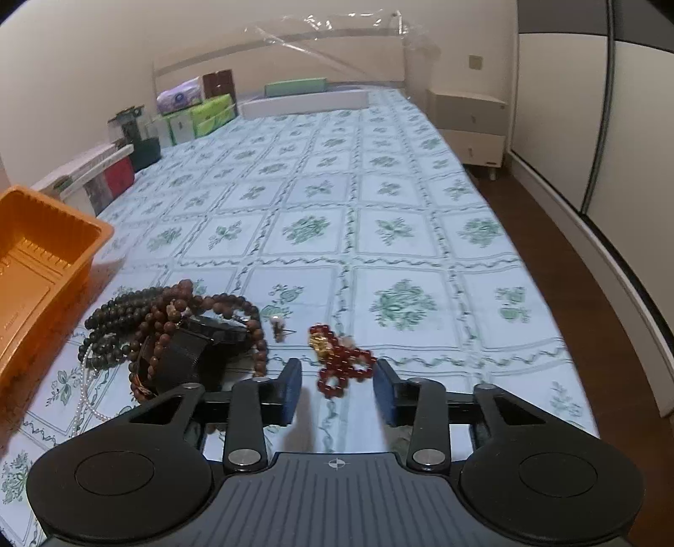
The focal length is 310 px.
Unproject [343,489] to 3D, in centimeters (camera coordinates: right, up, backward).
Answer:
(0.1, -3.5, -4.9)

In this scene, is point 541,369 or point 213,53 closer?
point 541,369

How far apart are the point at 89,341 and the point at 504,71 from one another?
87.69 inches

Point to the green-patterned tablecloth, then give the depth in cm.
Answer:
(379, 189), 37.6 cm

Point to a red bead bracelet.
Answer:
(343, 364)

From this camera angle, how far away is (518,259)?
0.254 m

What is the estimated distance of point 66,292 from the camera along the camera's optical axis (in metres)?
0.229

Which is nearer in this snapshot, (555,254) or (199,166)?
(199,166)

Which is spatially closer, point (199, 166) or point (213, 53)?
point (199, 166)

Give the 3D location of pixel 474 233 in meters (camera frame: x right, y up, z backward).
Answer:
(0.138, 0.058, -0.292)

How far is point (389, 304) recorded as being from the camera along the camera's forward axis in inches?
8.93

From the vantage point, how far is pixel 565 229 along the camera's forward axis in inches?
44.94

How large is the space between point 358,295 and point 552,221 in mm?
1487

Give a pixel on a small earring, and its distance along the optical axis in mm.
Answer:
[278,326], 212 mm

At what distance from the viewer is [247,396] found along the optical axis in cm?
8.2

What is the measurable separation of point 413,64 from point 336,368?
191.1cm

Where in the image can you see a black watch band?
(198,349)

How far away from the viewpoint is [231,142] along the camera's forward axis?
626 millimetres

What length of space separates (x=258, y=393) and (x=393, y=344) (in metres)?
0.128

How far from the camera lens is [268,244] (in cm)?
29.9

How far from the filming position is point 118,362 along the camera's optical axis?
0.202 metres
